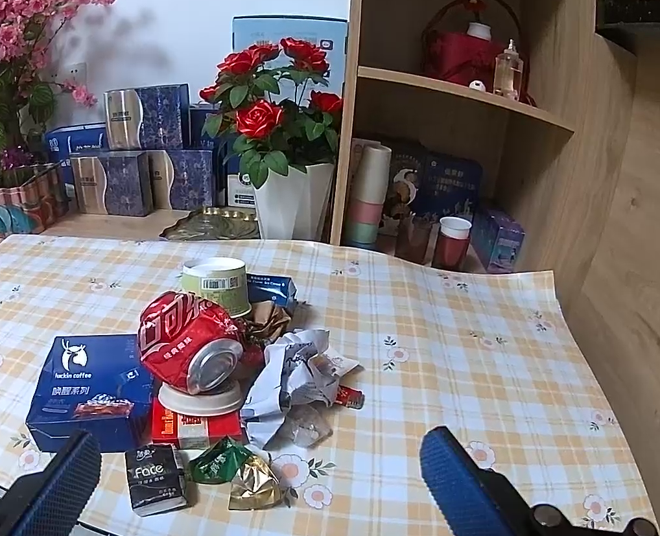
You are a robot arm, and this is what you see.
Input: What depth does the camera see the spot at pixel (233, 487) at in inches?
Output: ~12.4 inches
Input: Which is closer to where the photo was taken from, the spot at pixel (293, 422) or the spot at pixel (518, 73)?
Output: the spot at pixel (293, 422)
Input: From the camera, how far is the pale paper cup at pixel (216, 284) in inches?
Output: ~16.3 inches
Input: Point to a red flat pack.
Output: (197, 426)
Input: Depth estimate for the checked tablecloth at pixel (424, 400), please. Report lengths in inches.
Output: ~17.8 inches
